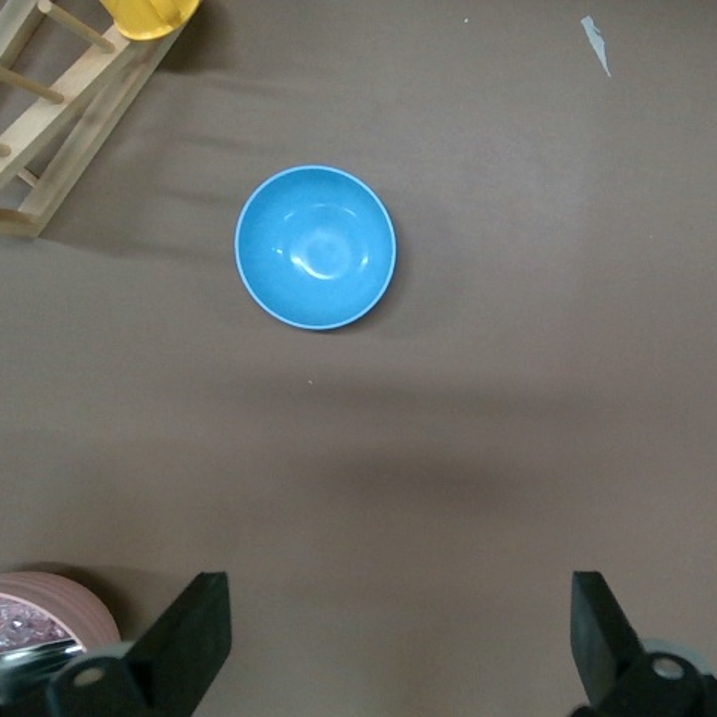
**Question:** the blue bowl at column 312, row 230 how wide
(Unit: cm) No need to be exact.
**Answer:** ~13 cm.

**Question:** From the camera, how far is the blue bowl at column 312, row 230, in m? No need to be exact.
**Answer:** ~0.52 m.

